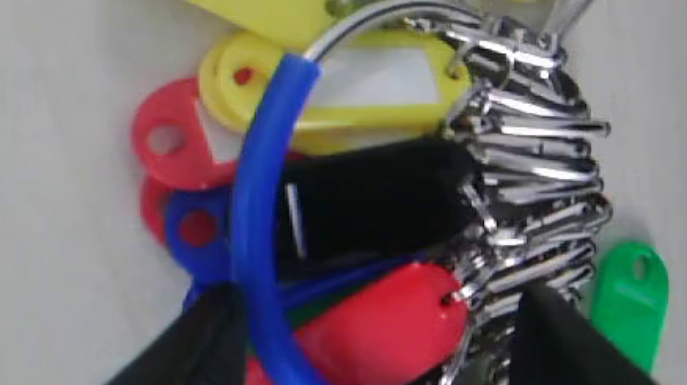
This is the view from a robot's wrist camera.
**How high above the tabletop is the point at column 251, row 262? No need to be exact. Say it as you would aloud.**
three centimetres

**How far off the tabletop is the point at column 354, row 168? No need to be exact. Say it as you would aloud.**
two centimetres

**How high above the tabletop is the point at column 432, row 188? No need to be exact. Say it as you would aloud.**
two centimetres

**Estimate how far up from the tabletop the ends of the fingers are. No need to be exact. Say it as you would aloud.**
four centimetres

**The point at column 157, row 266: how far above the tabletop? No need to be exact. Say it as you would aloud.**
zero centimetres

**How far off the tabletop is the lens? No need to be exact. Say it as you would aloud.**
fifteen centimetres

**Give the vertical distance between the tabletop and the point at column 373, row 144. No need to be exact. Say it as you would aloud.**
two centimetres

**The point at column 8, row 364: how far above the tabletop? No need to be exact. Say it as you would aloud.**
zero centimetres

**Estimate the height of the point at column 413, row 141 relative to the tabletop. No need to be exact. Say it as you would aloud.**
two centimetres

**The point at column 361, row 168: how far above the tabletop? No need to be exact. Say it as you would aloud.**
two centimetres

